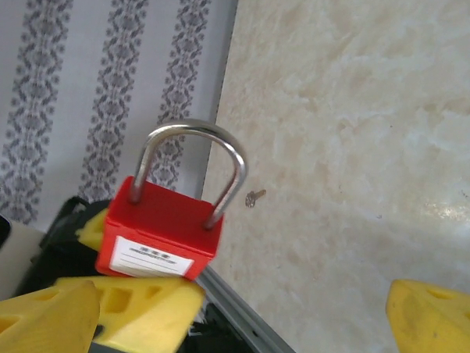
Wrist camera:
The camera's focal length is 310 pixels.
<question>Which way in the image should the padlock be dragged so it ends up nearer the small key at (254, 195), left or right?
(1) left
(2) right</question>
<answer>2</answer>
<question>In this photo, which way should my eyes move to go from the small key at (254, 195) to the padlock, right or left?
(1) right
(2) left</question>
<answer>2</answer>
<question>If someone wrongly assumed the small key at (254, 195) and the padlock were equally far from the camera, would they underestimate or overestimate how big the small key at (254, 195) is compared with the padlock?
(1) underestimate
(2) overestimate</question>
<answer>1</answer>
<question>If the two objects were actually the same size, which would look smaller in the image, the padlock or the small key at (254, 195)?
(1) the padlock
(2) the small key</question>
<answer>2</answer>
